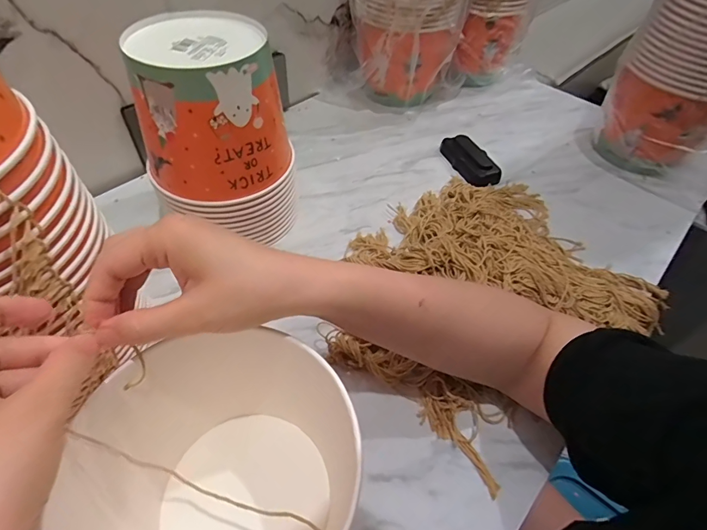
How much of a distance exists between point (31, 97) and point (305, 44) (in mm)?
396

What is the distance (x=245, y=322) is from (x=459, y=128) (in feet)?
1.90

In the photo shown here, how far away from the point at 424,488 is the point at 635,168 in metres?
0.57

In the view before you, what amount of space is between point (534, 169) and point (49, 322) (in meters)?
0.63

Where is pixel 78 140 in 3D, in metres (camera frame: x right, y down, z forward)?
(-0.329, -0.149, 0.484)

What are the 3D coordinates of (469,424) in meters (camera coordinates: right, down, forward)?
(0.108, 0.147, 0.378)

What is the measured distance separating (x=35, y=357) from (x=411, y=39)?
58.9 cm

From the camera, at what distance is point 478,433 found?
1.224 feet

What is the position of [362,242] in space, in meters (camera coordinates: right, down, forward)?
(0.011, -0.028, 0.503)

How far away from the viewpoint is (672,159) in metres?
0.56

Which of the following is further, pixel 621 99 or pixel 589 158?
pixel 589 158

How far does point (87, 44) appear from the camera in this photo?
1.473 feet

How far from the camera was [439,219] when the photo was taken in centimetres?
50.4

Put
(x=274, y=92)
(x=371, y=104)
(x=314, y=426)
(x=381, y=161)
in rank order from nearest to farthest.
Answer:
(x=314, y=426) → (x=274, y=92) → (x=381, y=161) → (x=371, y=104)

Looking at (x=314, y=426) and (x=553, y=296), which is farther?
(x=553, y=296)

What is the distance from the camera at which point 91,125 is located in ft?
1.60

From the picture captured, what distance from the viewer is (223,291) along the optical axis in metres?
0.23

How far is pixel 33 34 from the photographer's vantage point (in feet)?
1.34

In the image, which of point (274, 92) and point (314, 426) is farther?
point (274, 92)

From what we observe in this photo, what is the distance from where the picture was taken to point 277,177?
449 mm

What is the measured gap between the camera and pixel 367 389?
0.40 meters

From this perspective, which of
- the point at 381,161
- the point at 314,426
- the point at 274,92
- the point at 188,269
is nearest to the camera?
the point at 188,269

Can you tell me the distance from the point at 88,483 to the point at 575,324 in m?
0.36
